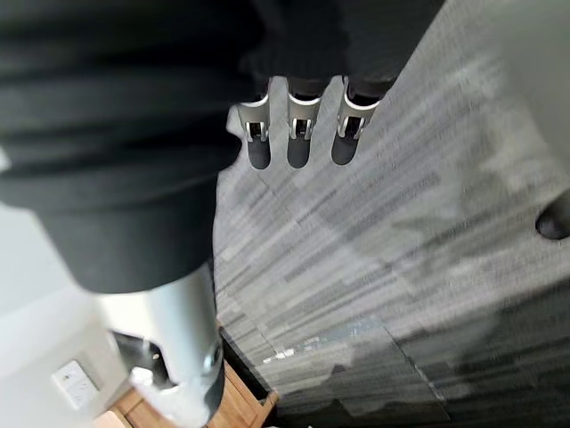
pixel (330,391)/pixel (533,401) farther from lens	pixel (330,391)
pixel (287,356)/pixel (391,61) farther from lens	pixel (287,356)
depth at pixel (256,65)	2.5 in
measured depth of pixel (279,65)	2.6 in
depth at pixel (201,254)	3.0 in
